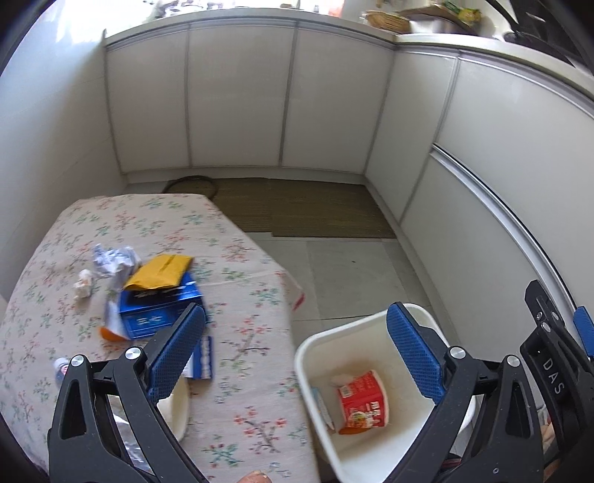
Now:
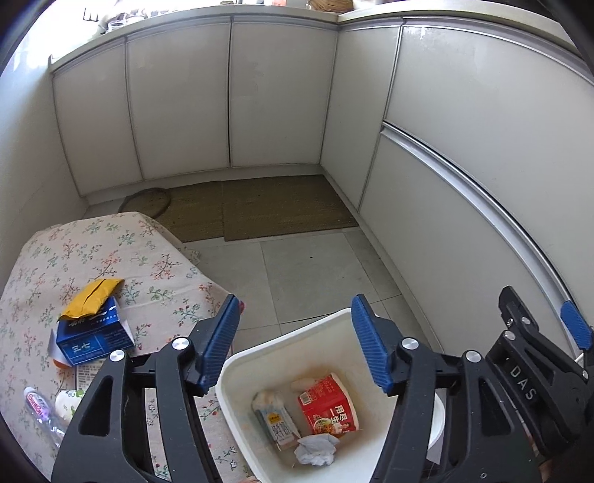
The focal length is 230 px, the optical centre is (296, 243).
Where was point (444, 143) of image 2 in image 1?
[487, 172]
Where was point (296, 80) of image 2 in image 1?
[352, 92]
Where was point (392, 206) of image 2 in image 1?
[433, 222]
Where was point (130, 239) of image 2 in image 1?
[197, 220]
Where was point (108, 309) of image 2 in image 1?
[185, 284]
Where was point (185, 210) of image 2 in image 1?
[232, 201]
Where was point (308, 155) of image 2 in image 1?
[354, 165]
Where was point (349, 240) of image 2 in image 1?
[387, 250]
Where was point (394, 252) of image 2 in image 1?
[430, 265]
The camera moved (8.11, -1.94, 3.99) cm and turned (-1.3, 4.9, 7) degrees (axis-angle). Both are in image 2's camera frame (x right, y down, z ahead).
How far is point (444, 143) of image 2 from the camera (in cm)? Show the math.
Same point in image 1: (487, 172)
Lens distortion: too large to triangulate
Estimated depth ≈ 35.3 cm
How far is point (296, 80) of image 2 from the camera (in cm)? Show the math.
Same point in image 1: (352, 92)
Lens distortion: too large to triangulate
Estimated depth ≈ 70.7 cm
